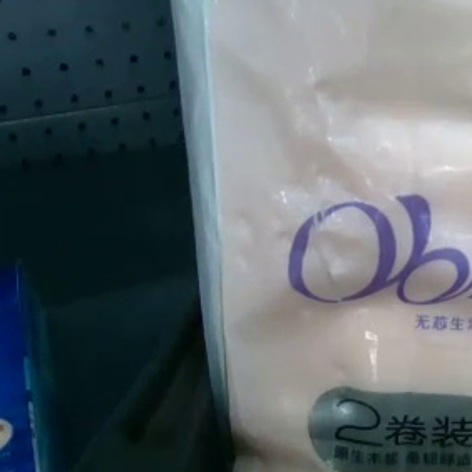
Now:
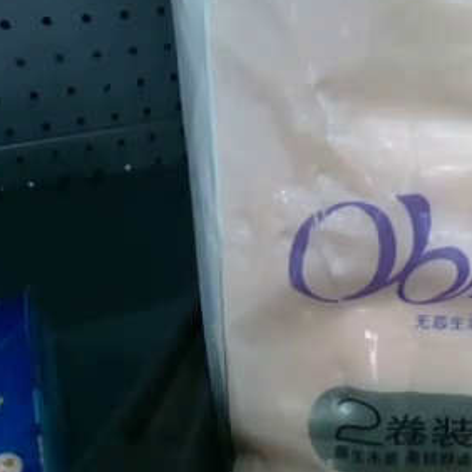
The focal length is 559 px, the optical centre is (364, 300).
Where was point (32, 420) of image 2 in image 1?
[23, 387]
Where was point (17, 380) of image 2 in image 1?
[8, 349]
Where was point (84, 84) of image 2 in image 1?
[77, 60]
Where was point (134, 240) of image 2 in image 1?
[128, 217]
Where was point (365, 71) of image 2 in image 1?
moved
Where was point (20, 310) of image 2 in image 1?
[12, 281]
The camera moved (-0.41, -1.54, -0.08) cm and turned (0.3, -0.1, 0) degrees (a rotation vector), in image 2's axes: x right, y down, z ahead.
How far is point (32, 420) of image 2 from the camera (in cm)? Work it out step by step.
Match in image 1: (23, 387)
Lens distortion: small
Corrected for the turn = (23, 387) rotated by (-0.3, 0.1, 0) degrees = (24, 390)
Parallax in y = 390 − 420 = -30 px
Pixels from centre = 390 − 300 = 90 px
Depth = (focal length × move down − pixels from centre × move ahead) ÷ parallax = (559 × (-1.54) − 90 × (-0.08)) ÷ (-30) = (-860.86 − (-7.2)) ÷ (-30) = -853.66 ÷ (-30) = 28.5 cm
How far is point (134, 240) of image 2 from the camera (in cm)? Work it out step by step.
Match in image 1: (128, 217)
Lens distortion: small
Corrected for the turn = (128, 217) rotated by (-0.3, 0.1, 0) degrees = (129, 220)
Parallax in y = 220 − 240 = -20 px
Pixels from centre = 220 − 300 = -80 px
Depth = (focal length × move down − pixels from centre × move ahead) ÷ parallax = (559 × (-1.54) − (-80) × (-0.08)) ÷ (-20) = (-860.86 − 6.4) ÷ (-20) = -867.26 ÷ (-20) = 43.4 cm
